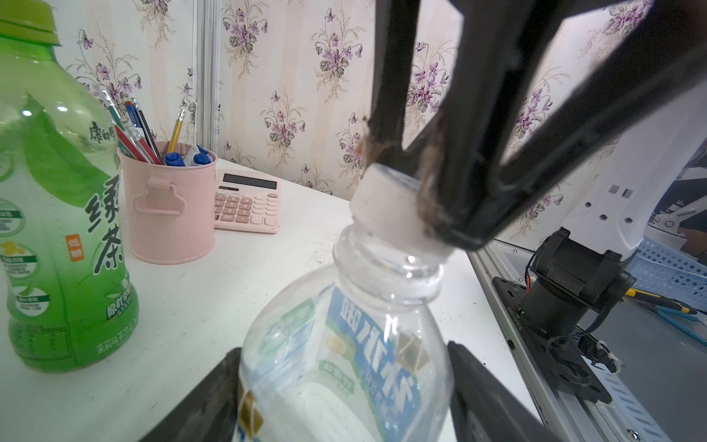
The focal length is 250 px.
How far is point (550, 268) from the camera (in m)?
0.337
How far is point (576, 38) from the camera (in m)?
0.506
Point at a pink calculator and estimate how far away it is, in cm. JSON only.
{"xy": [249, 192], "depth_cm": 46.2}
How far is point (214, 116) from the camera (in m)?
0.684
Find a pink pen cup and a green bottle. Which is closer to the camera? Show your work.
Pink pen cup: pixel (168, 194), depth ≈ 26.0 cm
Green bottle: pixel (72, 297), depth ≈ 16.2 cm
Depths: 16.2 < 26.0
Answer: green bottle
